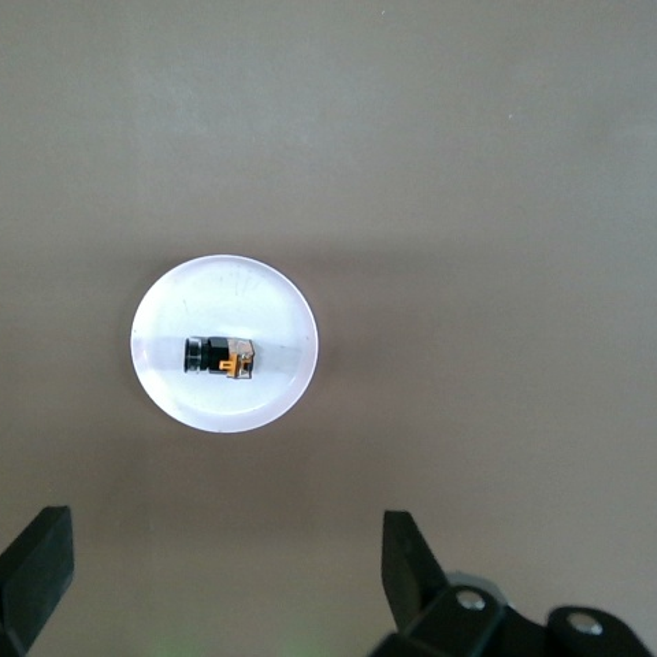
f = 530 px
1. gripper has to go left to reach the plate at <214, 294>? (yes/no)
Yes.
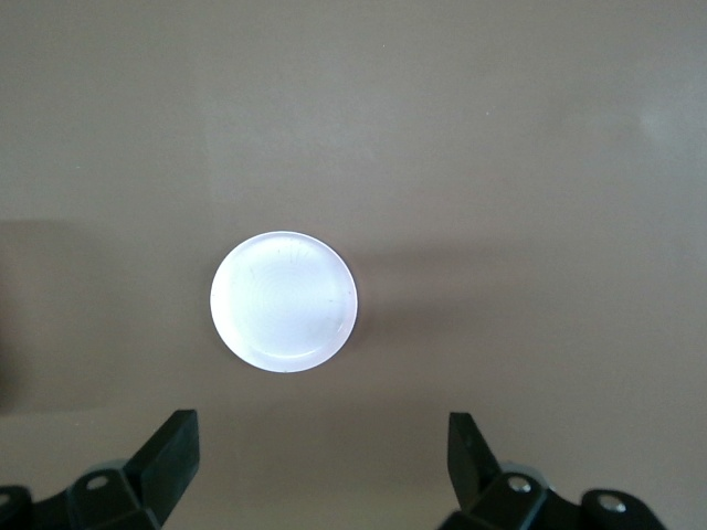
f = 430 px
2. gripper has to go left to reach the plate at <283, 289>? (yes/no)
Yes.
